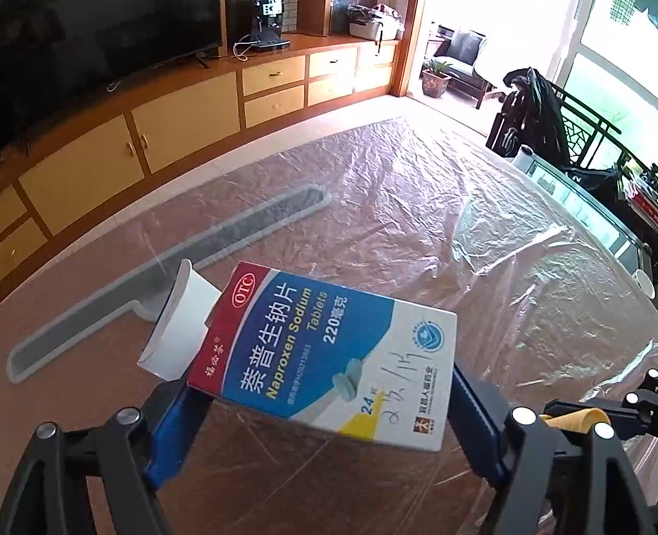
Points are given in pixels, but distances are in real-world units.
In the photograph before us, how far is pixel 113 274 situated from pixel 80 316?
37mm

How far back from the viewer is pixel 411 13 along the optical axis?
171.8 cm

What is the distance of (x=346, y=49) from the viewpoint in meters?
1.684

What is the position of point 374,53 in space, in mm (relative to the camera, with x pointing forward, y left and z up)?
(1883, -333, 1537)

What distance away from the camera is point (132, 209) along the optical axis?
1287 millimetres

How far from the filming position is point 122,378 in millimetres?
139

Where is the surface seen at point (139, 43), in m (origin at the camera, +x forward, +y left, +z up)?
(0.986, 0.864, 1.041)

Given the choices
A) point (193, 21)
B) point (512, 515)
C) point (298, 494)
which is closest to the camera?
point (512, 515)

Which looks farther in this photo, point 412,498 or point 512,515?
point 412,498

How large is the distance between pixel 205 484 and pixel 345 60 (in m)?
2.206

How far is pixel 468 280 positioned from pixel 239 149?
5.535 feet

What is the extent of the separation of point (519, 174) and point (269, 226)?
27.7 centimetres

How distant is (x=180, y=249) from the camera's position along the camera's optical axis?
195 mm

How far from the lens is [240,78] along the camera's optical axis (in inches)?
53.09

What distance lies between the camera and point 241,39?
4.248ft

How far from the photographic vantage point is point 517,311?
187 millimetres

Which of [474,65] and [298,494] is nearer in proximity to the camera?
[298,494]

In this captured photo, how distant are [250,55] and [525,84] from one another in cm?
150.4

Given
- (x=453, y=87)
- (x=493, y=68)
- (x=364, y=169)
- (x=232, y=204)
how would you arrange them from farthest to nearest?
1. (x=453, y=87)
2. (x=493, y=68)
3. (x=364, y=169)
4. (x=232, y=204)

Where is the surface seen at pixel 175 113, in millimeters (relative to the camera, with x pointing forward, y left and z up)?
(1214, 707, 715)

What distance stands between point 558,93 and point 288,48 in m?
1.696

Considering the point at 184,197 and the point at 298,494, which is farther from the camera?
the point at 184,197

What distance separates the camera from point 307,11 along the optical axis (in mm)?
1696
